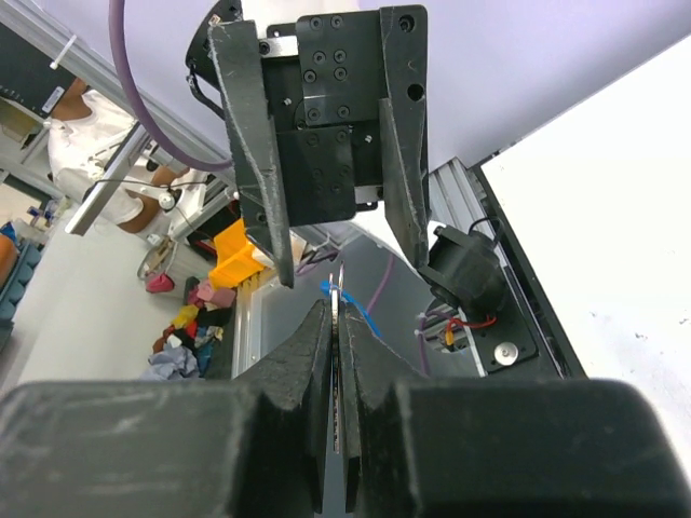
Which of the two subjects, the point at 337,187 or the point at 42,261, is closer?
the point at 337,187

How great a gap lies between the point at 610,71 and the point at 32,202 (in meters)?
3.003

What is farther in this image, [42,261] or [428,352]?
[42,261]

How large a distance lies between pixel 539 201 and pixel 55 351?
2256mm

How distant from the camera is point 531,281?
22.08 inches

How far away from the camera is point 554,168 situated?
61.8 cm

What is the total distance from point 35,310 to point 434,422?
8.373ft

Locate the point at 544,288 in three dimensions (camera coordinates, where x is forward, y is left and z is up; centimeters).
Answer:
(54.3, -25.8, -4.0)

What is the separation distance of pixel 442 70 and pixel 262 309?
0.587 metres

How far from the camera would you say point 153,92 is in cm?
62.7

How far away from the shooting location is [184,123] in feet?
2.181

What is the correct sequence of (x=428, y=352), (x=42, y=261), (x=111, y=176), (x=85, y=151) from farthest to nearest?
(x=42, y=261) → (x=85, y=151) → (x=111, y=176) → (x=428, y=352)

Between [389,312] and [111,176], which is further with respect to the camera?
[111,176]

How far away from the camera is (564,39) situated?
608 millimetres

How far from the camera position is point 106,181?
30.97 inches

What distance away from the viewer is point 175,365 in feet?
7.416

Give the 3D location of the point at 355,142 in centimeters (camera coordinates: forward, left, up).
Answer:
(21.2, -0.6, 5.7)

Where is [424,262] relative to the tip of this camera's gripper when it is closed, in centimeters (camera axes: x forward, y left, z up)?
(1.2, -3.4, 1.7)

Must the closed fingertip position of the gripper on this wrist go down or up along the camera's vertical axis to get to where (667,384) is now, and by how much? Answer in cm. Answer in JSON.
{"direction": "down", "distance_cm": 10.7}

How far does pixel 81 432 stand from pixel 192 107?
697mm

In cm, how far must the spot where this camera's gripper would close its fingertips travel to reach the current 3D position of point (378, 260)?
61.6

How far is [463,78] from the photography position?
2.096 feet

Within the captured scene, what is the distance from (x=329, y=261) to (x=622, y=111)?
53.7cm

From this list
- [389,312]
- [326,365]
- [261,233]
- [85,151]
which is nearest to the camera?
[326,365]

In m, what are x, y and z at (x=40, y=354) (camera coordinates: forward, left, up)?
(1.969, 1.419, -0.455)

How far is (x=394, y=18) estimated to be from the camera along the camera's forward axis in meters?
0.186

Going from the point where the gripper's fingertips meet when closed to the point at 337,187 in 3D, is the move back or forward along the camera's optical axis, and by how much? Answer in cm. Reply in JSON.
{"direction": "forward", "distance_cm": 6.6}
